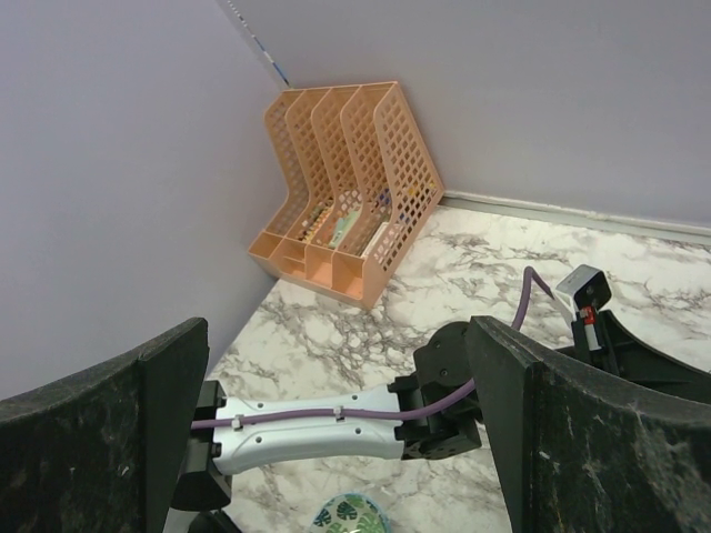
the spot at (470, 158) range from camera = 32.4 in
more distant: the spot at (426, 466) or the spot at (474, 225) = the spot at (474, 225)
which nearer the spot at (522, 345) or the spot at (120, 79) = the spot at (522, 345)
distance between the spot at (470, 158) and the spot at (522, 345) = 30.2 in
nearer of the spot at (4, 359) and the spot at (218, 282) = the spot at (4, 359)
estimated 3D distance, the spot at (218, 282) to the spot at (4, 359) = 15.3 in
Euclidean distance the spot at (426, 466) to the spot at (120, 79) = 31.4 in
